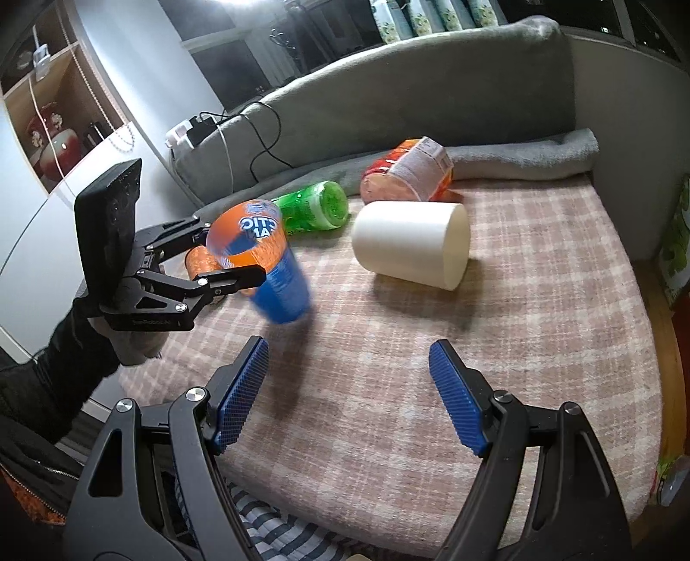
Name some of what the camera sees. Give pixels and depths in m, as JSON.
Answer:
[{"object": "green cup", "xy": [314, 207], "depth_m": 0.328}, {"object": "red-orange labelled cup", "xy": [405, 172], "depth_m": 0.246}, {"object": "white cup", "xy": [410, 241], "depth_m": 0.202}]

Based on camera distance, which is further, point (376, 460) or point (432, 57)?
point (432, 57)

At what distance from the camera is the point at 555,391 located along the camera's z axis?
0.129 metres

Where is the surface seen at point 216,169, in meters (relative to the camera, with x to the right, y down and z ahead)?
(-0.297, -0.235, 0.522)

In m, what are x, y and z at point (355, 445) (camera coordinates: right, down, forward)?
(0.007, 0.131, 0.170)

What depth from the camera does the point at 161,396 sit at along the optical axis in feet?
0.950

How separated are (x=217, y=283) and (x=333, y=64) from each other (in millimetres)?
348

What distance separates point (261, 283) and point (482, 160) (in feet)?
0.930

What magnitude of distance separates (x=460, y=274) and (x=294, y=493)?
0.783 feet

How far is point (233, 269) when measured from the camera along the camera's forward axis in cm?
18.4

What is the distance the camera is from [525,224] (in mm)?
234

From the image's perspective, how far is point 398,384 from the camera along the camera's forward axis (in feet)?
0.627

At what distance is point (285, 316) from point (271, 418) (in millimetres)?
99

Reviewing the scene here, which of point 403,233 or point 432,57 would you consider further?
point 432,57

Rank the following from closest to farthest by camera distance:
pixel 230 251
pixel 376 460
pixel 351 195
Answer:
pixel 376 460, pixel 230 251, pixel 351 195

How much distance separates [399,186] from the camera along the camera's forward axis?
0.248m

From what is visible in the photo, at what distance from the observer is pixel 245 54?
2.667 ft

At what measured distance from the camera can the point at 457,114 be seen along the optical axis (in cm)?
29.5
